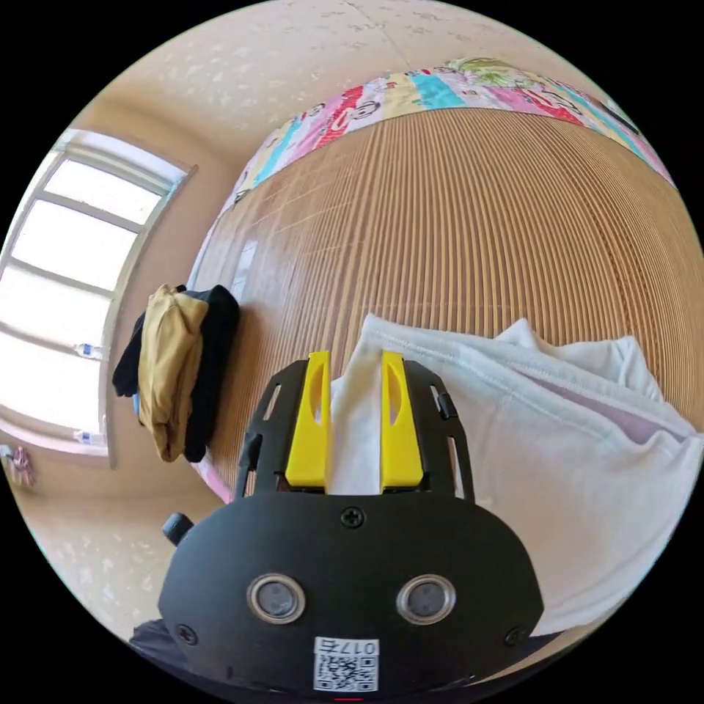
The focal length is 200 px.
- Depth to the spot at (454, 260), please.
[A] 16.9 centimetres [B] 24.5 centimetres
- A
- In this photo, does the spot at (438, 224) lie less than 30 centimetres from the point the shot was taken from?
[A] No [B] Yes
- B
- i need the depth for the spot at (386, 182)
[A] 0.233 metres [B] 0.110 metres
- A
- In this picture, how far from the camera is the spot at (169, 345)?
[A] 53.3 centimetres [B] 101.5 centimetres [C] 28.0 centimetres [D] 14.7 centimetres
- C
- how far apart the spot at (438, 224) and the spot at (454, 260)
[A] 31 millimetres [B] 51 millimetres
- B
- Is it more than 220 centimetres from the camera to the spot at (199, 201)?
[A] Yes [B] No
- B
